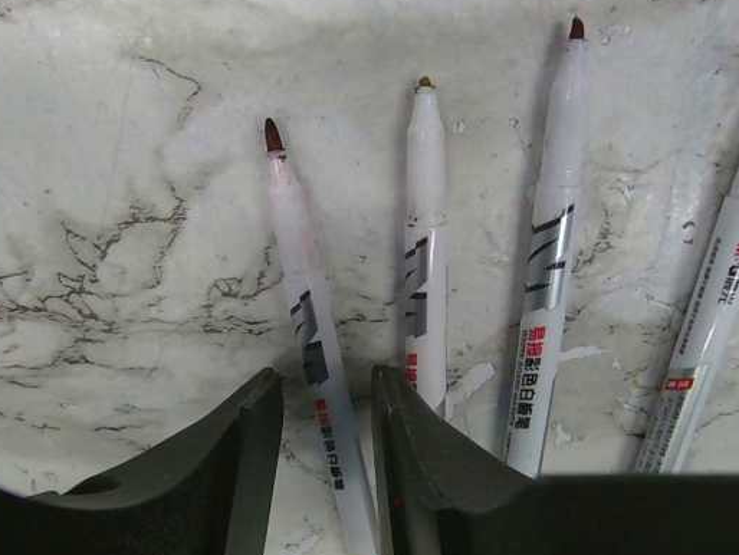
depth from camera for the surface at (519, 122) Answer: About 12.9 cm.
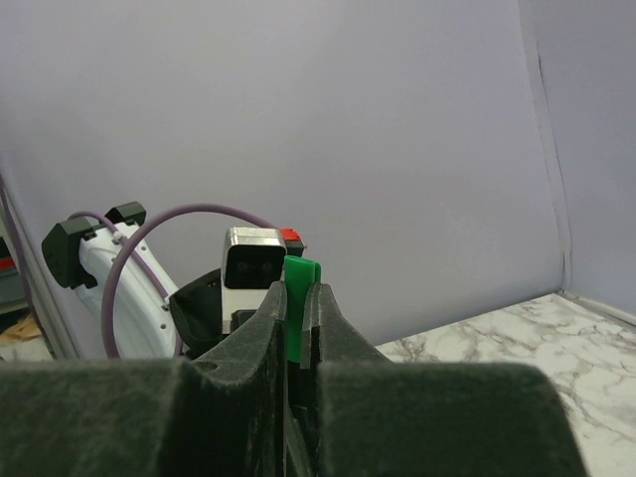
depth from camera for the surface at (597, 266) Answer: About 77.0 cm.
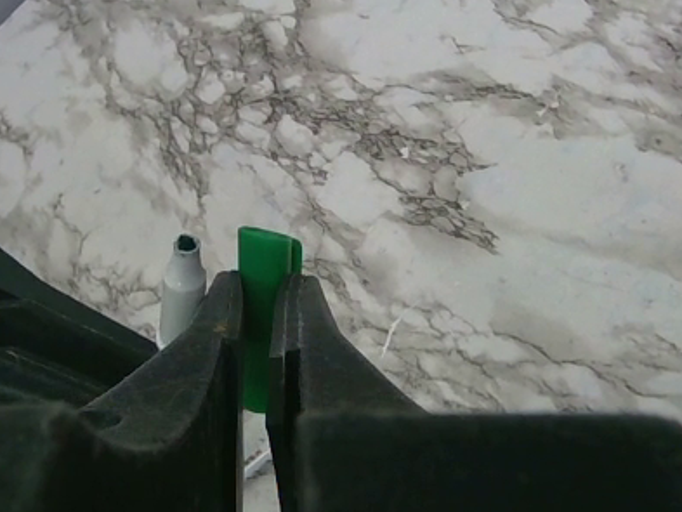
depth from camera for the surface at (615, 59) Answer: About 41.8 cm.
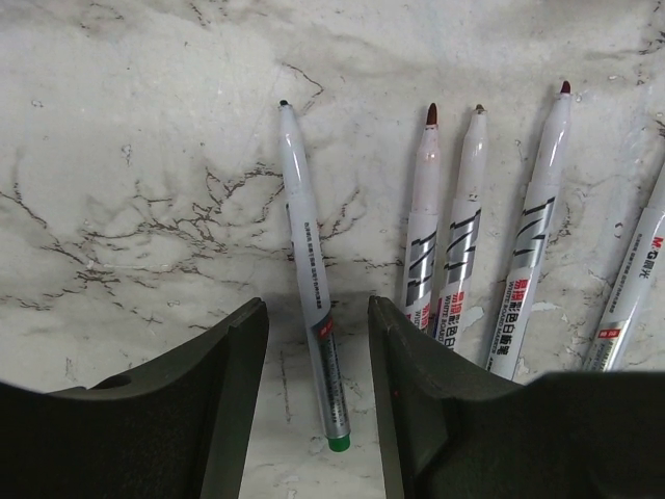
depth from camera for the surface at (418, 132) Answer: About 13.9 cm.
